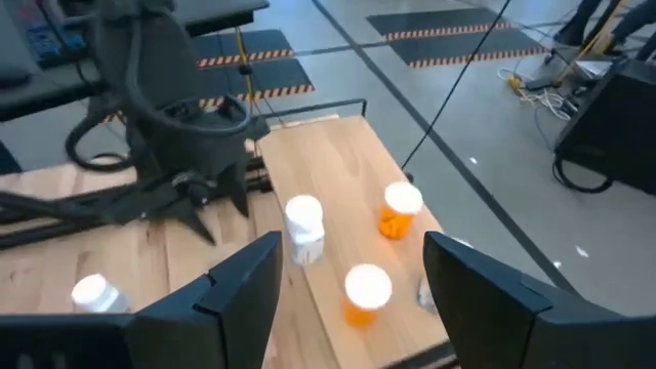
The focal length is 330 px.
Operator: Is the gripper to the right or left of the white cap located at x=367, y=278 in the image?
Robot: left
Operator: If we want the gripper farther from the white bottle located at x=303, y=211, do we nudge it right or left?
Robot: right
Operator: What vertical direction in the picture is the white cap located at x=367, y=278 from the white bottle, up or down?
Robot: down
